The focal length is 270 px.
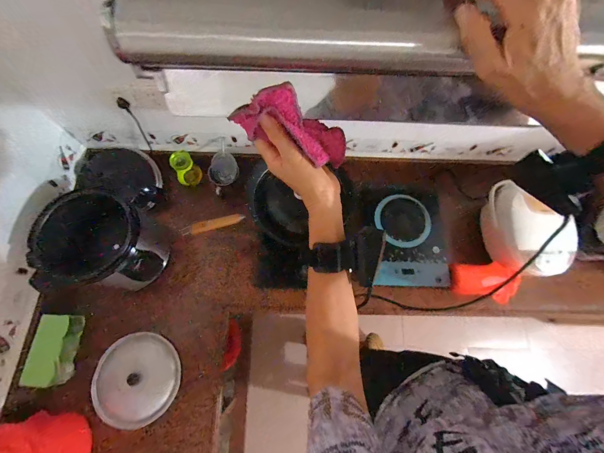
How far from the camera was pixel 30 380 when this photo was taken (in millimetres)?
806

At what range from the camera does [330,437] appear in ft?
0.784

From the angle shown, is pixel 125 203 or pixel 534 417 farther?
pixel 125 203

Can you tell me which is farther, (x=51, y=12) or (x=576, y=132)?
(x=51, y=12)

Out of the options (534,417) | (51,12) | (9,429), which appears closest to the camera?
(534,417)

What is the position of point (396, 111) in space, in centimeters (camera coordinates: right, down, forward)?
(21.7, -26.5, 62.1)

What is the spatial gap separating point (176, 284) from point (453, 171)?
1136mm

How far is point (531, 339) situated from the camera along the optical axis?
163.2 cm

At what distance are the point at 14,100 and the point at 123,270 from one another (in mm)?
600

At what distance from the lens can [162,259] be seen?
37.22 inches

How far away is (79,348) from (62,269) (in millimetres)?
274

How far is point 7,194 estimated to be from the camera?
31.65 inches

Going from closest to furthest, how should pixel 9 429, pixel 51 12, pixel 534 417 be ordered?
pixel 534 417
pixel 9 429
pixel 51 12

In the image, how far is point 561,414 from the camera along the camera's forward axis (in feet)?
0.724

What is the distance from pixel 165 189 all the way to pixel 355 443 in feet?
3.575

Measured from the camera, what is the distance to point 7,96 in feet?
2.618

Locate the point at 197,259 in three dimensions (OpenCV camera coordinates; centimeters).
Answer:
(-38.5, 12.1, 98.8)

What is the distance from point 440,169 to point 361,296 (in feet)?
1.918

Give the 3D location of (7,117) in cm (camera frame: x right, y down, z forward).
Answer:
(-87.8, -32.4, 80.2)

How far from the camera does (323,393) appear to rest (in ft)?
0.939

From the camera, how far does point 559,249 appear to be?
86.8 centimetres

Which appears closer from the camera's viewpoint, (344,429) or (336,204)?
(344,429)

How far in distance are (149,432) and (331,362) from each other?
846 millimetres
